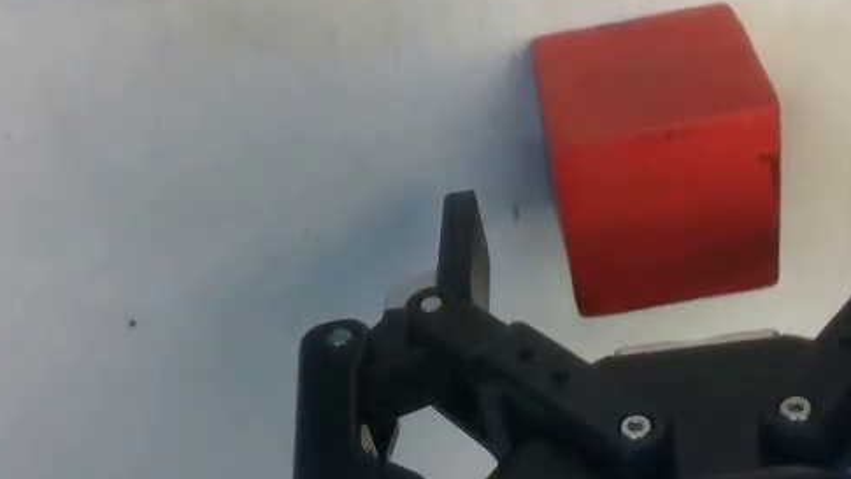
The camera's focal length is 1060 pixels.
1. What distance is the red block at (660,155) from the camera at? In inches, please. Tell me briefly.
About 8.7 inches.
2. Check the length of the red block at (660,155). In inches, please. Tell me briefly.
Estimated 2.6 inches.
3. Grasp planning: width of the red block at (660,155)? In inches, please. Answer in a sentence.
I'd say 1.9 inches.
